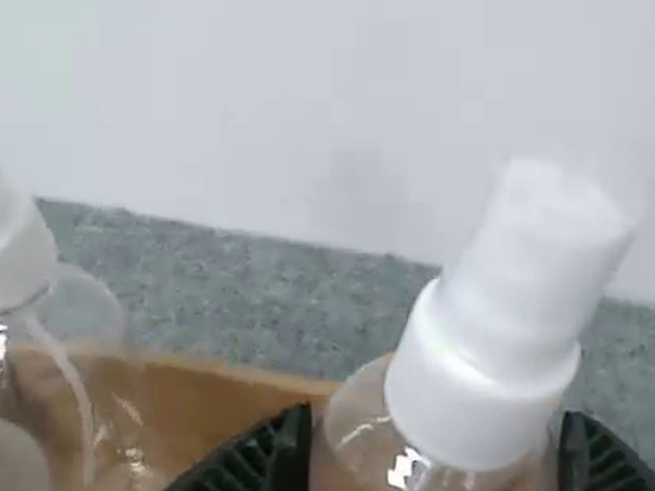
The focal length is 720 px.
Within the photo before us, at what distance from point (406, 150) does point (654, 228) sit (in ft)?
0.36

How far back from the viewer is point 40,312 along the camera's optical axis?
16.4 centimetres

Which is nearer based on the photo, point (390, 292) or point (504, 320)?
point (504, 320)

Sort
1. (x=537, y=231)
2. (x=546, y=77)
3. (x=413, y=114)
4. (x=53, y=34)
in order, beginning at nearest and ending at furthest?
(x=537, y=231), (x=546, y=77), (x=413, y=114), (x=53, y=34)

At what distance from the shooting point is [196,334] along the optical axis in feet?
0.98

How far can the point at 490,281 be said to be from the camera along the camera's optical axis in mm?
93

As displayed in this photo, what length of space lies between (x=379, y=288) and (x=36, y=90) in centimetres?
18.1

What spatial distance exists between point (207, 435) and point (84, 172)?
191 millimetres

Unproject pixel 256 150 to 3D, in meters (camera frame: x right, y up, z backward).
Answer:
(-0.032, 0.043, -0.332)

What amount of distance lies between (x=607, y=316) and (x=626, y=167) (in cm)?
6.2

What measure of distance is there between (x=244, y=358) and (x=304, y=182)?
0.297 feet

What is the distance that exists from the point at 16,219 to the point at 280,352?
153mm

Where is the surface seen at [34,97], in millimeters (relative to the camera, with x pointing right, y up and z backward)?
(-133, 68, -352)

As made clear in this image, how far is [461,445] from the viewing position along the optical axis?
0.10m

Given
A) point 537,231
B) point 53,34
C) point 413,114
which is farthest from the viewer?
point 53,34

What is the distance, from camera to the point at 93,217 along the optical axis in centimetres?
36.0

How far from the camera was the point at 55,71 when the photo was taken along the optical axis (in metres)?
0.34

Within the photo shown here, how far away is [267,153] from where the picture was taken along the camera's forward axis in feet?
1.08

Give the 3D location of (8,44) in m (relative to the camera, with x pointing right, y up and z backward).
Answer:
(-0.138, 0.087, -0.336)

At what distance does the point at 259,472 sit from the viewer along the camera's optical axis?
106 millimetres

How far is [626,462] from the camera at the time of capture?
106 mm

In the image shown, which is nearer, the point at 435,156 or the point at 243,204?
the point at 435,156

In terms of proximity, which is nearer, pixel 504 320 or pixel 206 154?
pixel 504 320
